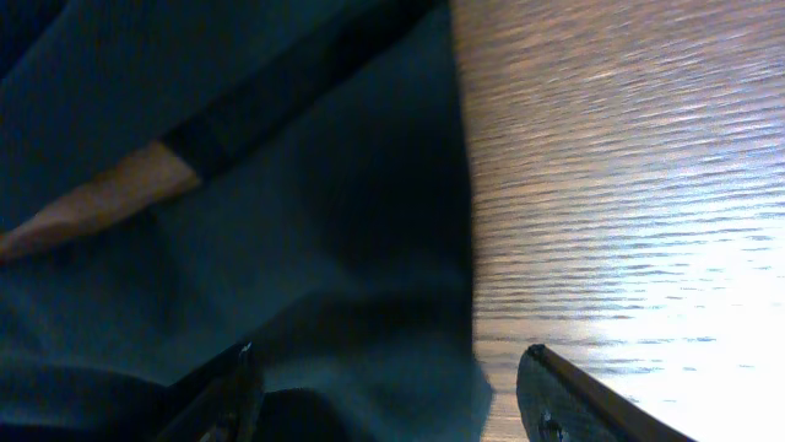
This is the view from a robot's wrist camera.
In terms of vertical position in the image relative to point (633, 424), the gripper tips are further up.
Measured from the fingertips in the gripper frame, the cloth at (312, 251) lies 0.024 m left, 0.010 m up and 0.038 m forward.
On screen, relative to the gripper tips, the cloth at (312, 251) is higher.
